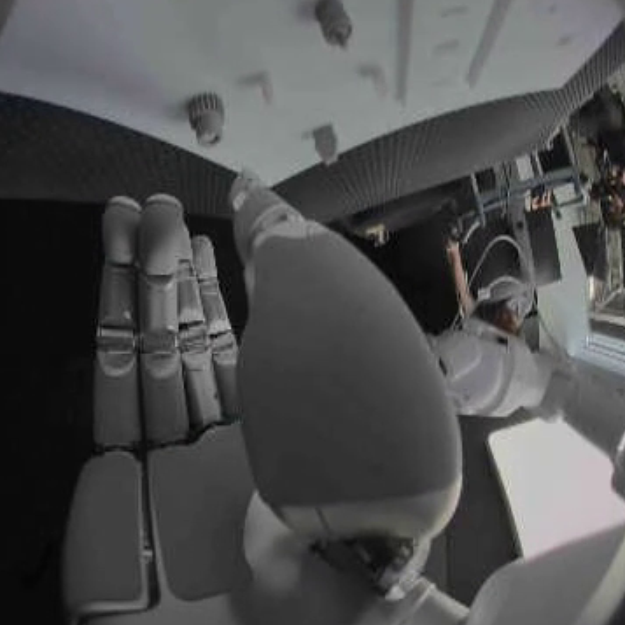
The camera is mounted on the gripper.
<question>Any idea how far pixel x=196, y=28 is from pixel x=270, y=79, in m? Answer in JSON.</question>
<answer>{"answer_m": 0.055}</answer>
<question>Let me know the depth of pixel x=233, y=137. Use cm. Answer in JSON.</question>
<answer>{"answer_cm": 15.2}</answer>
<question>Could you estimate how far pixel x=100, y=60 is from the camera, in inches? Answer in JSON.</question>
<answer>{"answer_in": 1.9}</answer>
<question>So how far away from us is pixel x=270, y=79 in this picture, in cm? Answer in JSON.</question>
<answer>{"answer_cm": 10.9}</answer>
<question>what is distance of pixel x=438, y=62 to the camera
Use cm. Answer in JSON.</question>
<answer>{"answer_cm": 11.4}</answer>
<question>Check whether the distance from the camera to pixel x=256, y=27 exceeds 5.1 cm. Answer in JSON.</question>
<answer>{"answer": true}</answer>
